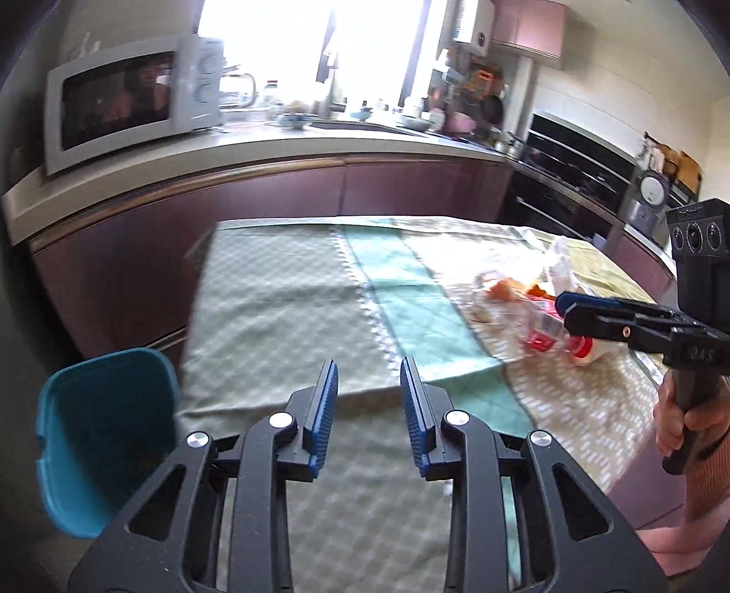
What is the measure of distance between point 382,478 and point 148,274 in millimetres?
516

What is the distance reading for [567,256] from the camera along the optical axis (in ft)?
0.942

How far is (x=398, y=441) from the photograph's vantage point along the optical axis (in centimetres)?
16.3

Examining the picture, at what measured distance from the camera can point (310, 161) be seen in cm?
56.9

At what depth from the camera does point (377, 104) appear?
125.2 cm

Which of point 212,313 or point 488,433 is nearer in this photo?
point 488,433

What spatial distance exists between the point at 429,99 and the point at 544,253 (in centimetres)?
158.2

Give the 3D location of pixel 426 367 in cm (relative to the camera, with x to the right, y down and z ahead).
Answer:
(4.6, 5.8, 21.5)

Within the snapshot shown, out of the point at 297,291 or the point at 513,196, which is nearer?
the point at 297,291

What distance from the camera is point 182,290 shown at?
19.10 inches

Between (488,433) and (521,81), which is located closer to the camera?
(488,433)

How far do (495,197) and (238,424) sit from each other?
1.902m

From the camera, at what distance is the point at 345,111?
3.686 feet

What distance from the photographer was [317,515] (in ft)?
0.384

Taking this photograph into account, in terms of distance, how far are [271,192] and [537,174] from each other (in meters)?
1.667

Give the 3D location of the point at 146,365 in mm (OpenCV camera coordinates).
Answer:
(-234, 75, 221)

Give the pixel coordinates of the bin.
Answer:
[102,438]

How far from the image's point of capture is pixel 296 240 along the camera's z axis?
33.2 centimetres

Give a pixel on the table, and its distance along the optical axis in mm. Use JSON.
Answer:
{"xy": [283, 297], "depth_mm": 247}
